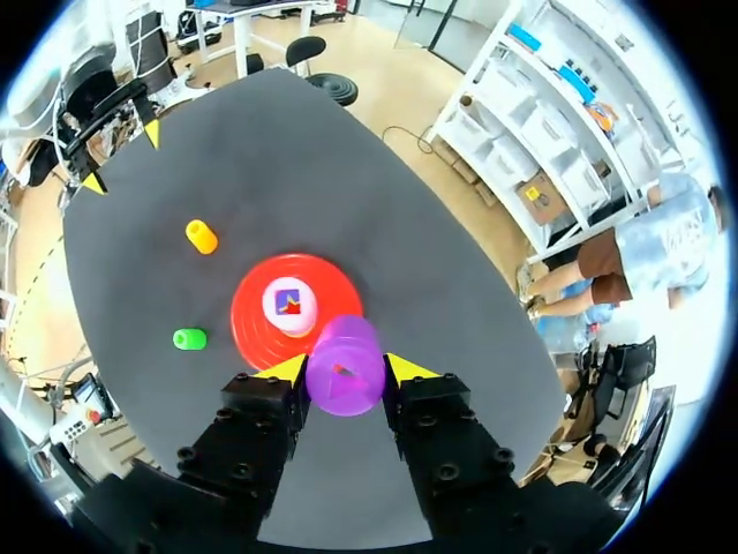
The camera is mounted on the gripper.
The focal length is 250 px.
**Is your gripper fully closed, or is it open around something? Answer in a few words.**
Open around a purple object

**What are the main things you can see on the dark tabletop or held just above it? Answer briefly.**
Red plate, pink-and-white round object, purple cup-like object, green cylinder, yellow-orange cylinder

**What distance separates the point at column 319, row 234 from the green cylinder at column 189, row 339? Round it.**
23 cm

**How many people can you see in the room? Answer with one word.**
One

